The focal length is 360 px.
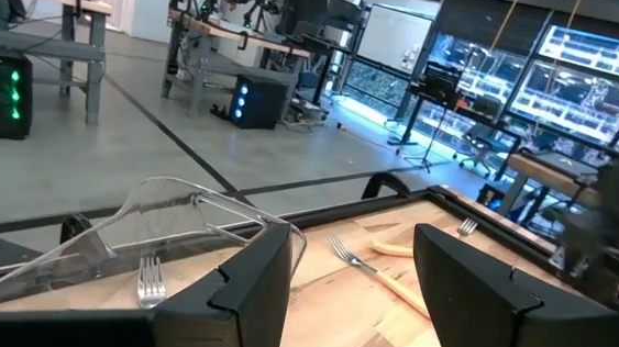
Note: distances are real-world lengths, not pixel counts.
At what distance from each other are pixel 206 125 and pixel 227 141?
314 millimetres

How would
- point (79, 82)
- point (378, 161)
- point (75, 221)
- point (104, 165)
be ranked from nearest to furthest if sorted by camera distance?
point (75, 221), point (104, 165), point (79, 82), point (378, 161)

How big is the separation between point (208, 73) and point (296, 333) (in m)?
3.08

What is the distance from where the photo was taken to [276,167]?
2.65 meters

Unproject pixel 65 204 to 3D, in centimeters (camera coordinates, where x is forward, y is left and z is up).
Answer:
(163.2, 110.6, -14.2)

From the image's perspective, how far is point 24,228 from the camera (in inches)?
56.15

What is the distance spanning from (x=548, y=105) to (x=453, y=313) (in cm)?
446.3

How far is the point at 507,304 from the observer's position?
0.198ft

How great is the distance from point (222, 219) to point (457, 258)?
377mm

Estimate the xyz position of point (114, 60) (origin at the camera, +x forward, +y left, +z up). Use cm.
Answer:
(405.8, 218.7, 126.7)

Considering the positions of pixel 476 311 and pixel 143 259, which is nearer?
pixel 476 311

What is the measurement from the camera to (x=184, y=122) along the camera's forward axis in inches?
116.27

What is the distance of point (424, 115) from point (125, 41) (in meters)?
4.03

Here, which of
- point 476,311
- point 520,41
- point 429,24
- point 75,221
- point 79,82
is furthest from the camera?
point 429,24

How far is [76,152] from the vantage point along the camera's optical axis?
6.798 feet

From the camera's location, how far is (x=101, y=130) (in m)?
2.43

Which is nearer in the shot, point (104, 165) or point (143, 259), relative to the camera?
point (143, 259)

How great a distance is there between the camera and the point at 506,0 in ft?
12.71

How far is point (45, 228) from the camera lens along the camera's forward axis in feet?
4.79

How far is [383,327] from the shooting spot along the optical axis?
403 mm

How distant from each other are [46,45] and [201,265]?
95.08 inches

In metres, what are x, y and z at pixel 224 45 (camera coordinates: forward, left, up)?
(3.336, 0.784, 1.188)

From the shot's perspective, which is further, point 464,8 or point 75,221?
point 464,8
